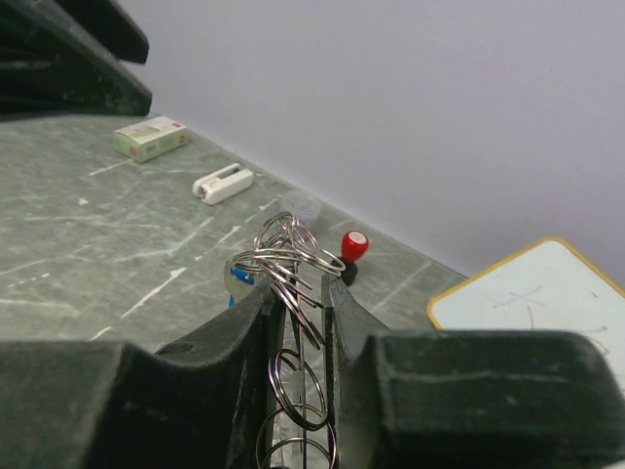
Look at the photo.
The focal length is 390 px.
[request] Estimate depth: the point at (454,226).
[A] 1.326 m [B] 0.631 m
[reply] [B]
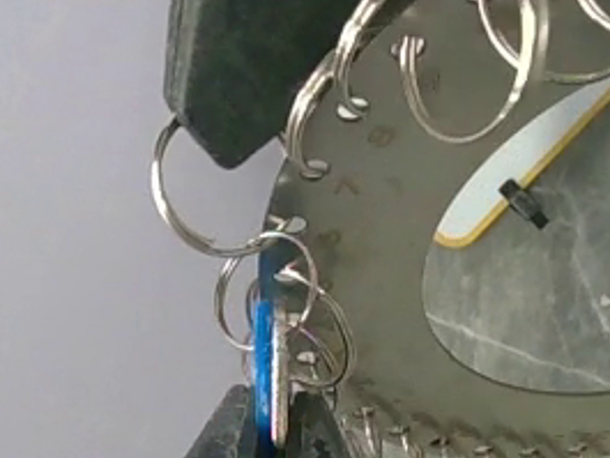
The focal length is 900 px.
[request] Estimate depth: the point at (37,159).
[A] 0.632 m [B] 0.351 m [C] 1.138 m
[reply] [A]
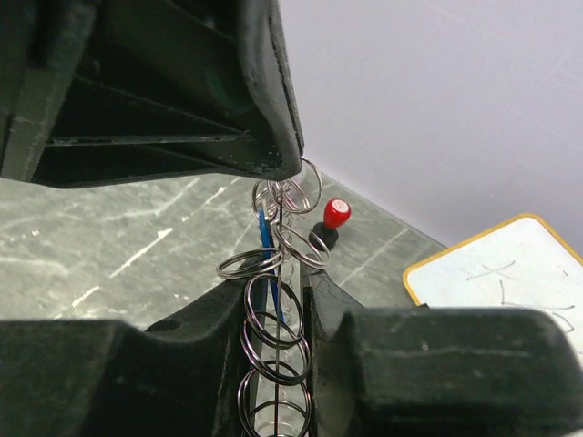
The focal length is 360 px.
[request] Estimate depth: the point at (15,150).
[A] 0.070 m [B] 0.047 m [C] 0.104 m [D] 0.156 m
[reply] [A]
